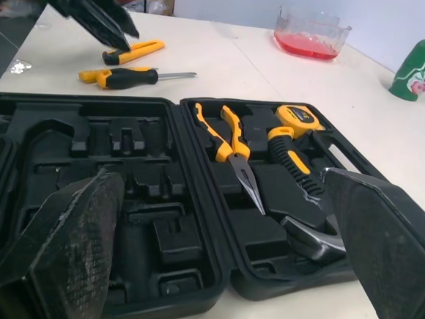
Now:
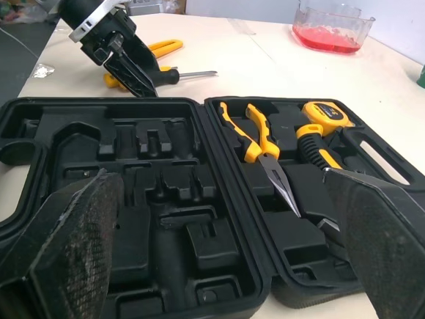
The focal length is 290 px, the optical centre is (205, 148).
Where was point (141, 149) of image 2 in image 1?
[114, 146]
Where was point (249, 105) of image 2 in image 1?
[224, 106]
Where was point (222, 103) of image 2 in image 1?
[197, 104]
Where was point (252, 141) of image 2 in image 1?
[223, 142]
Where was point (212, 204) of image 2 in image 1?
[181, 202]
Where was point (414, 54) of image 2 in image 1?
[387, 63]
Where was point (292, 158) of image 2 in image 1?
[262, 158]
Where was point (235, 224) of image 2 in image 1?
[201, 221]
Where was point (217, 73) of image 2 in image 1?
[196, 75]
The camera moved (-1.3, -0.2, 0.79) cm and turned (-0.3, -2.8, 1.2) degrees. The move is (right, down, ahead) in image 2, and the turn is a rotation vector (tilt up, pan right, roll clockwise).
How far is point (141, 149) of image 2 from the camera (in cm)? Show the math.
Match in image 1: (114, 146)
Lens distortion: small
With the camera's turn undone = (114, 146) rotated by (0.3, 2.8, -1.2) degrees = (129, 146)
Disparity in x = 129 - 141 = -12 px
Pixels from centre = 129 - 205 = -76 px
Depth = (focal length × move right - pixels from centre × move ahead) / disparity = (290 × (-1.3) - (-76) × 0.79) / (-12) = (-377 - (-60.04)) / (-12) = -316.96 / (-12) = 26.4 cm
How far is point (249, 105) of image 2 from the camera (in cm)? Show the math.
Match in image 1: (224, 106)
Lens distortion: small
With the camera's turn undone = (224, 106) rotated by (0.3, 2.8, -1.2) degrees = (237, 104)
Disparity in x = 237 - 249 = -12 px
Pixels from centre = 237 - 205 = 32 px
Depth = (focal length × move right - pixels from centre × move ahead) / disparity = (290 × (-1.3) - 32 × 0.79) / (-12) = (-377 - 25.28) / (-12) = -402.28 / (-12) = 33.5 cm
